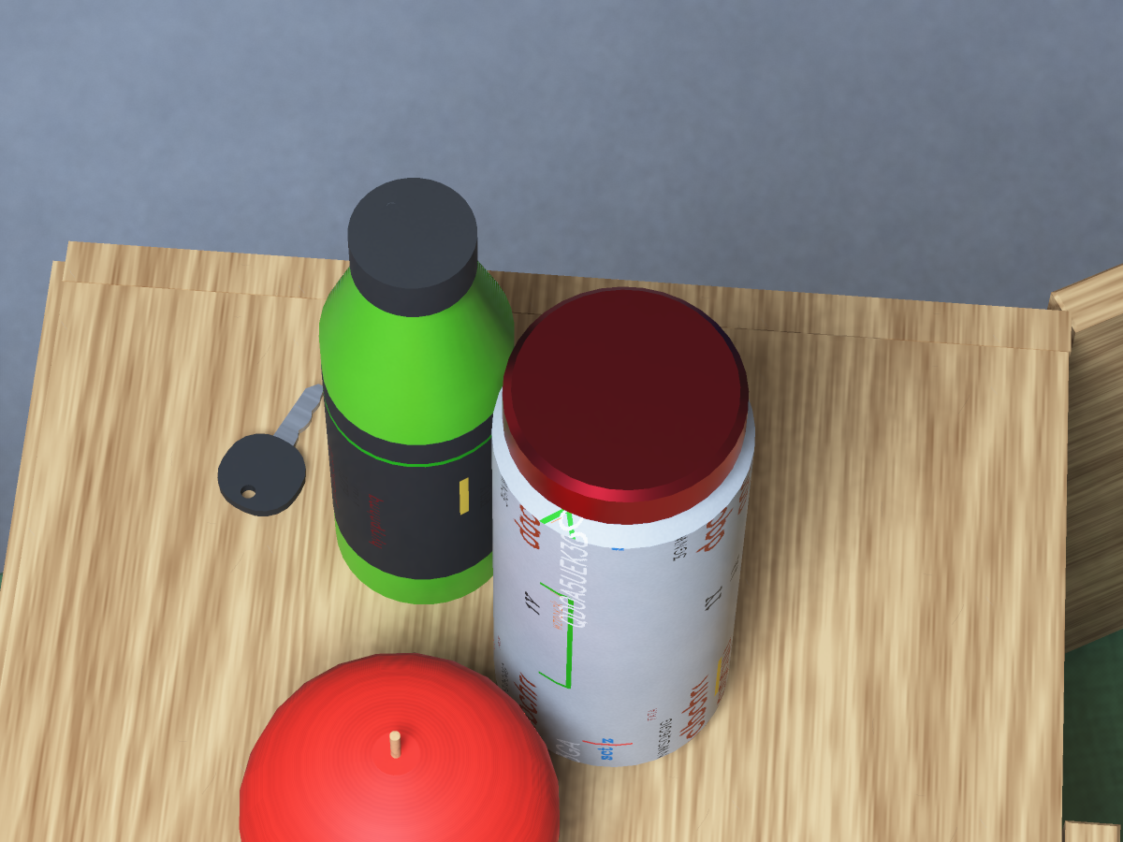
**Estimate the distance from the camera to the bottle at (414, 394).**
932 mm

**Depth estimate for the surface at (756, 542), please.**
1037 mm

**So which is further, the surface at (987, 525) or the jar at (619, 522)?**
the surface at (987, 525)

